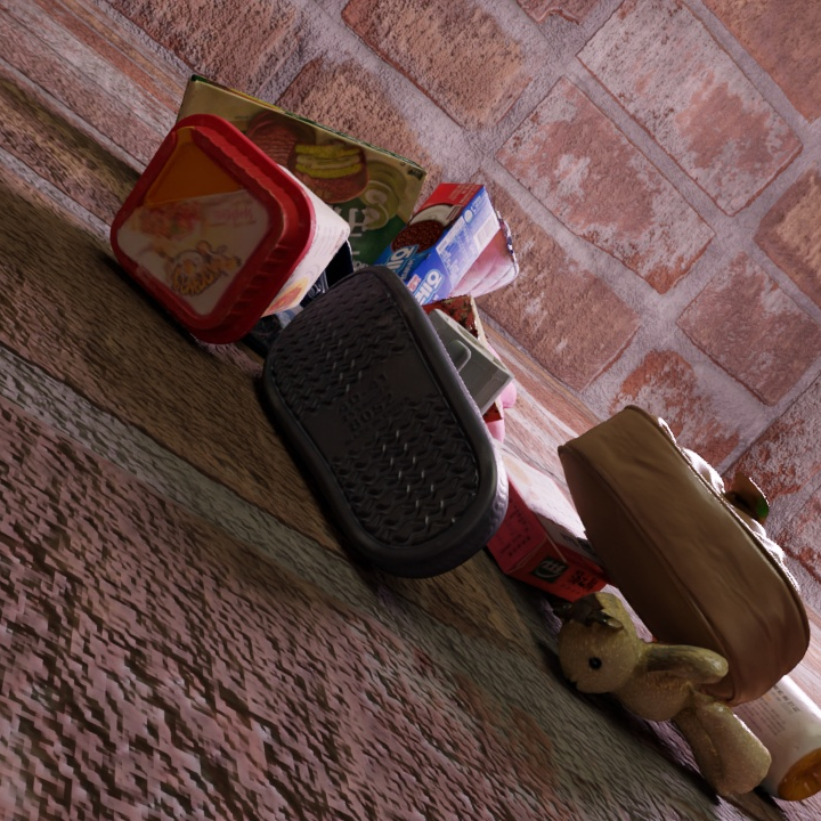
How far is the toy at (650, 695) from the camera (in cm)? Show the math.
Edge pixels: (559, 609), (770, 766)
Physical size across the view: about 15.6 cm
Apparent size = sqrt((770 - 559)^2 + (766 - 609)^2) = 263 px
Focal length: about 1050 px
Depth = focal length * physical size / apparent size = 1050 * 15.6 / 263 = 62.3 cm
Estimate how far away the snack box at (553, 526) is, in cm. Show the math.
Edge pixels: (499, 449), (575, 600)
Physical size across the view: about 12.5 cm
Apparent size = sqrt((575 - 499)^2 + (600 - 449)^2) = 169 px
Depth = focal length * physical size / apparent size = 1050 * 12.5 / 169 = 77.7 cm
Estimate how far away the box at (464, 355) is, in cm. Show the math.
Edge pixels: (433, 302), (502, 430)
Physical size across the view: about 12.9 cm
Apparent size = sqrt((502 - 433)^2 + (430 - 302)^2) = 145 px
Depth = focal length * physical size / apparent size = 1050 * 12.9 / 145 = 93.4 cm
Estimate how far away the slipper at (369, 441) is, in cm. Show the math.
Edge pixels: (310, 303), (464, 563)
Physical size across the view: about 17.7 cm
Apparent size = sqrt((464 - 310)^2 + (563 - 303)^2) = 302 px
Depth = focal length * physical size / apparent size = 1050 * 17.7 / 302 = 61.5 cm
